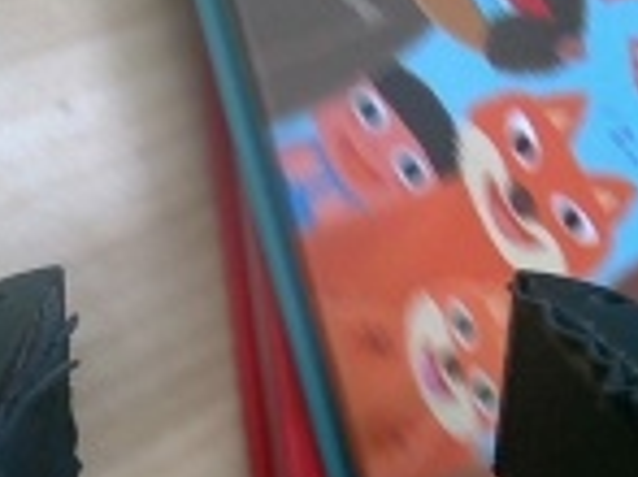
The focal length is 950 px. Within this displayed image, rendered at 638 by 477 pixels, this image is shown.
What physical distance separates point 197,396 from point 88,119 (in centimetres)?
4.2

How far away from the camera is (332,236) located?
0.127 m

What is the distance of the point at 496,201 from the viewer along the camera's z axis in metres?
0.142

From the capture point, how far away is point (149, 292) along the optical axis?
0.421 feet

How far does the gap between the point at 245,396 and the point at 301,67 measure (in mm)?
46

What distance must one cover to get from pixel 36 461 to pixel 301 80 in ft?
0.232

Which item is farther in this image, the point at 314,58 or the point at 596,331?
the point at 314,58

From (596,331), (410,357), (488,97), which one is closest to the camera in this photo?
(596,331)

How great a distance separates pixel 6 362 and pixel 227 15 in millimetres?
69

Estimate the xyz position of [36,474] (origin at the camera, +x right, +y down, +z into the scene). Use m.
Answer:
(-0.025, 0.021, 0.079)

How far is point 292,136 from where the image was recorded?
129mm

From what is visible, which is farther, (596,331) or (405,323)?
(405,323)

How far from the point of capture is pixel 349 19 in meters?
0.139

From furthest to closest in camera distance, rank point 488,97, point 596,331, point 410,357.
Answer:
point 488,97 → point 410,357 → point 596,331

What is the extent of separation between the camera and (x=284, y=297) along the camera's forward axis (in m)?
0.124

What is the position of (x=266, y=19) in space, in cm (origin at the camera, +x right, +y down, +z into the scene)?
(-0.8, -3.0, 13.3)

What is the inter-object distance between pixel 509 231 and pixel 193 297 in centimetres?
4.7

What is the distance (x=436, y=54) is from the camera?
144mm

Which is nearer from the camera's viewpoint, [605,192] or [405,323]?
[405,323]

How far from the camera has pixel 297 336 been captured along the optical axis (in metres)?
0.123

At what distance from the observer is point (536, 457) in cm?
9.5

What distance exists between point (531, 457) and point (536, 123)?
0.221 feet

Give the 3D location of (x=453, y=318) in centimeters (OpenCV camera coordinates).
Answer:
(1.8, 1.1, 13.0)
